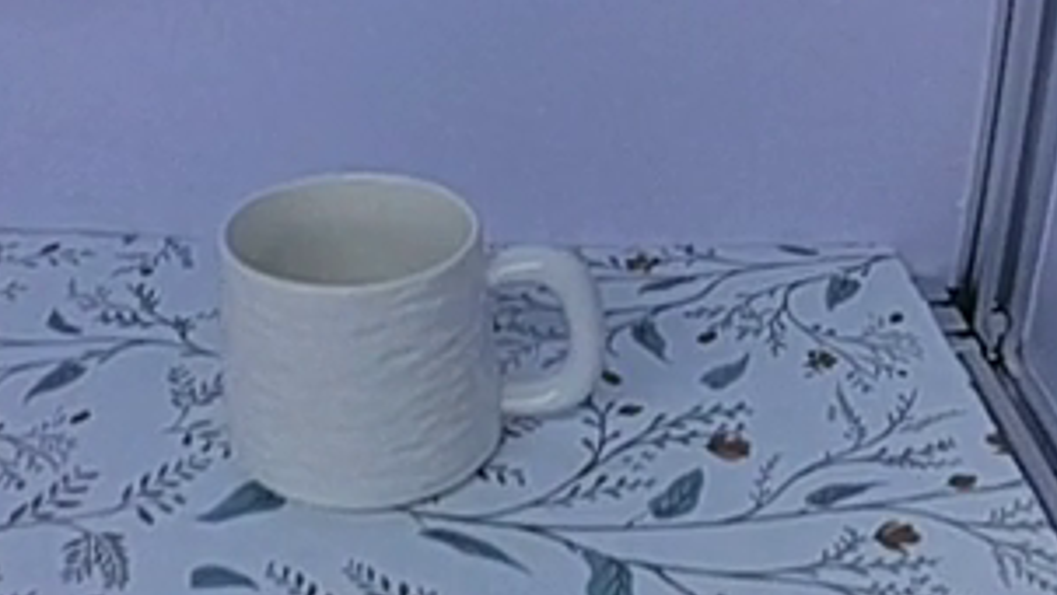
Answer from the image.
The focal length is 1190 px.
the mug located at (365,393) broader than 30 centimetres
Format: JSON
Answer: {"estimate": false}
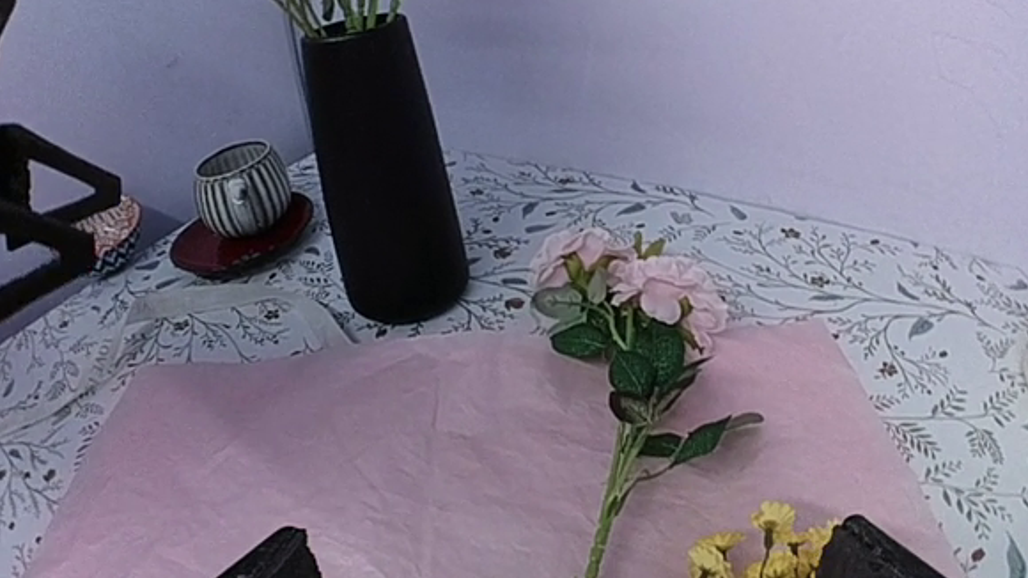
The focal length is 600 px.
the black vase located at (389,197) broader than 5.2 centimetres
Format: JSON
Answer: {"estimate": true}
